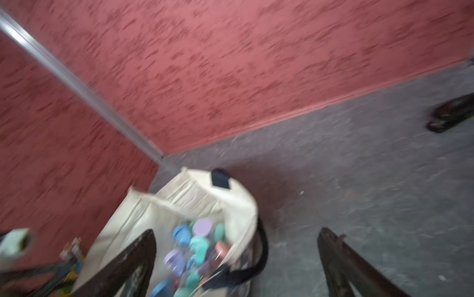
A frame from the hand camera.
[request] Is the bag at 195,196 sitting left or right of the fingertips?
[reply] left
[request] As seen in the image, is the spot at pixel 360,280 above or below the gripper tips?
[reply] below
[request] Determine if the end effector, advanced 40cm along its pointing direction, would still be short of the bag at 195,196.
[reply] no
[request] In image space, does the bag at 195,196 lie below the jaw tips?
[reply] no
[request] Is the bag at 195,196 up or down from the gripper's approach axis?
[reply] down
